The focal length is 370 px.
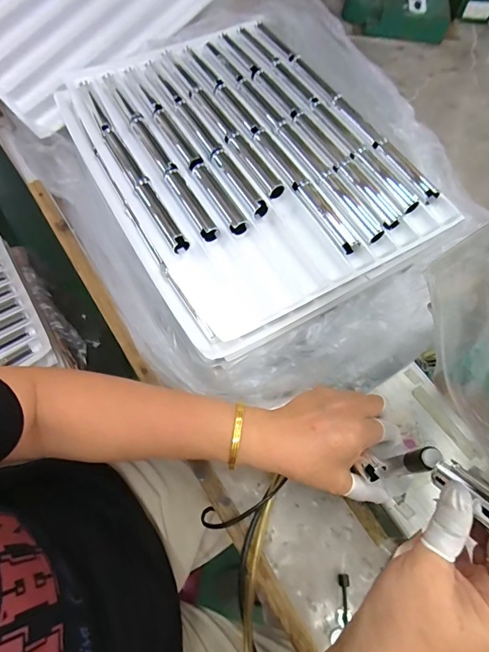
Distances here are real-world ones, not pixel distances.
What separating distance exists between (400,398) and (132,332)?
0.978ft

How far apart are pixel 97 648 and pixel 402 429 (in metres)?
0.31

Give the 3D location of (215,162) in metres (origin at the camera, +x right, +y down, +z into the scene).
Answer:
(-0.033, -0.186, 0.428)

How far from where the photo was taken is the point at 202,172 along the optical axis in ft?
1.37

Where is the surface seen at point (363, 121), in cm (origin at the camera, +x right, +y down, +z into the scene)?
(15.3, -26.3, 48.3)

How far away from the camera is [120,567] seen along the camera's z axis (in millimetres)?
341

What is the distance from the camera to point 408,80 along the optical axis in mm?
683

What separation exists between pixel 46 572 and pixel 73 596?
2.6cm

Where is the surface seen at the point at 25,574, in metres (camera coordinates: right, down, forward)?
(-0.129, 0.147, 0.221)

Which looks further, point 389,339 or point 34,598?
point 389,339

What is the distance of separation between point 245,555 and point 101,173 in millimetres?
437

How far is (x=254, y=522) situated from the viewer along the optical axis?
0.35 metres

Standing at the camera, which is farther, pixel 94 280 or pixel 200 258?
pixel 94 280

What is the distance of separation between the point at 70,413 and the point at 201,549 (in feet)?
0.99

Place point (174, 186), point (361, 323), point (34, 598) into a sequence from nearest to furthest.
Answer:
1. point (34, 598)
2. point (361, 323)
3. point (174, 186)

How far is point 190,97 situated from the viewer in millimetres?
471

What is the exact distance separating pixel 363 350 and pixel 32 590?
1.074ft

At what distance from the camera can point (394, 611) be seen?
215 mm

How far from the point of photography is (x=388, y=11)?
0.73 m

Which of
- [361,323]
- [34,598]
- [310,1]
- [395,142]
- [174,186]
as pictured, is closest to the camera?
[34,598]

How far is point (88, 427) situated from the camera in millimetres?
301

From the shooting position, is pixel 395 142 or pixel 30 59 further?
pixel 30 59

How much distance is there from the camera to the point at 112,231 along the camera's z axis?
1.594 ft
